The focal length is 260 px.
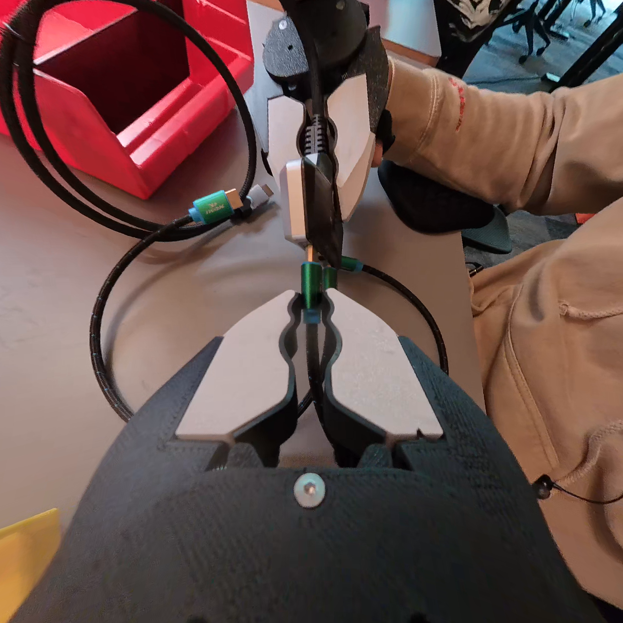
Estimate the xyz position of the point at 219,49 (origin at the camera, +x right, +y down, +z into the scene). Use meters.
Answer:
(-0.101, -0.289, 0.288)

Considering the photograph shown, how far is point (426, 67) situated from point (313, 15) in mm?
435

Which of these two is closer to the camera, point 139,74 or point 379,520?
point 379,520

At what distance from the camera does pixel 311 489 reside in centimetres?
5.2

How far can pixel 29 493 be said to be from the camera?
0.549 ft

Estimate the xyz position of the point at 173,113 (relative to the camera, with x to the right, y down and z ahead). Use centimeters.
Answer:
(-16.1, -23.1, 30.6)

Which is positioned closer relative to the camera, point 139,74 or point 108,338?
point 108,338

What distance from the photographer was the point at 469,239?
0.403 m

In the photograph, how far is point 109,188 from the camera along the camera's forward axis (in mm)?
255

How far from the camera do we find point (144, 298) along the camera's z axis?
226 mm

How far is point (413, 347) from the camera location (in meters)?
0.091

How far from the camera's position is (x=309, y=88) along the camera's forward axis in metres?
0.186

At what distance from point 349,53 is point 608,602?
0.491 meters

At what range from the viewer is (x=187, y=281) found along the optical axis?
0.786 feet

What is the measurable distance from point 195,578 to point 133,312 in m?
0.227

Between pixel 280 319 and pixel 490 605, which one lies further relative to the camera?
pixel 280 319

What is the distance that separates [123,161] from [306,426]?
257 mm
